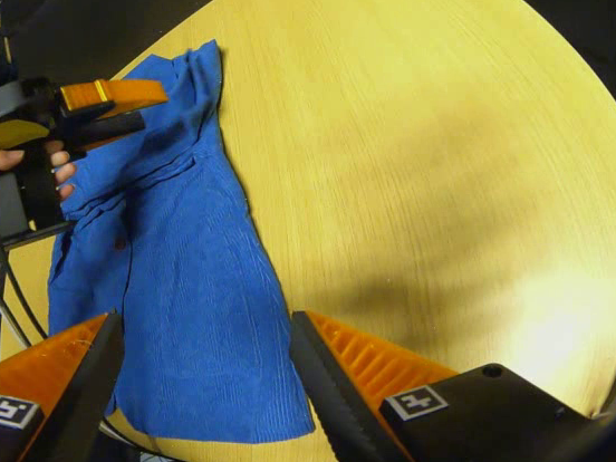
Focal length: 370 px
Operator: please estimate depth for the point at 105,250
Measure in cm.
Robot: 46.2 cm
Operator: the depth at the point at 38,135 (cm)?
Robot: 20.9 cm
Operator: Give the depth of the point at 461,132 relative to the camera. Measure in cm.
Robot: 27.9 cm
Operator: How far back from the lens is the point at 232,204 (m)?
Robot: 0.357 m
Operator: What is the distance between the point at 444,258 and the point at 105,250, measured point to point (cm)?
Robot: 44.2 cm
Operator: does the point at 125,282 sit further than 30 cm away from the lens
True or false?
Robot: true
